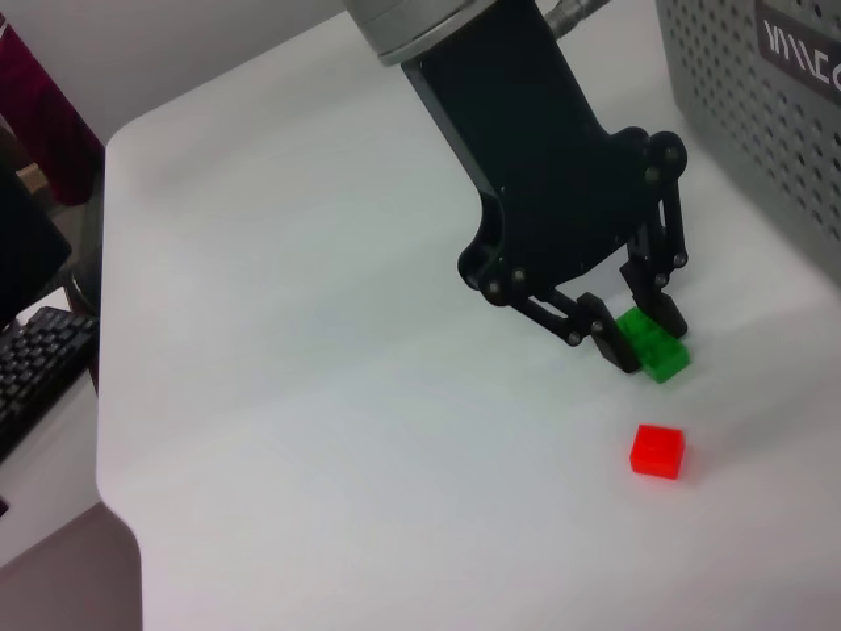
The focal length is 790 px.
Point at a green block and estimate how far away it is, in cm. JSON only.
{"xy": [661, 354], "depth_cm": 30.9}
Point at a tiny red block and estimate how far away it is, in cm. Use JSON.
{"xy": [659, 446], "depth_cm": 28.6}
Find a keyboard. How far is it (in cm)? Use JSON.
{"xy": [50, 349], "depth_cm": 80.3}
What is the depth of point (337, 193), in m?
0.48
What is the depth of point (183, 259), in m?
0.50
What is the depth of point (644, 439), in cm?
28.9
